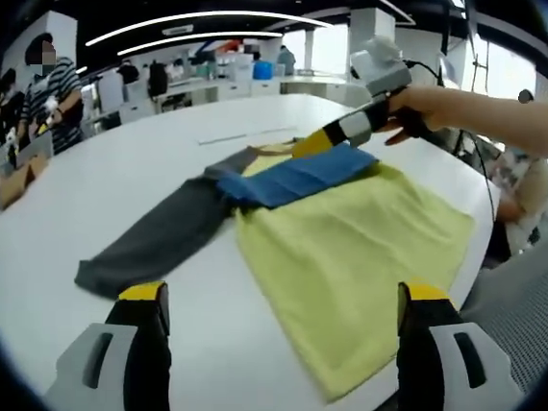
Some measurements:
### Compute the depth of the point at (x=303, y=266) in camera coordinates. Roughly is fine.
8 inches

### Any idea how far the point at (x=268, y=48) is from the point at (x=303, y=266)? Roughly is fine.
247 inches

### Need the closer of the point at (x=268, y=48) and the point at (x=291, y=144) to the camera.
The point at (x=291, y=144)

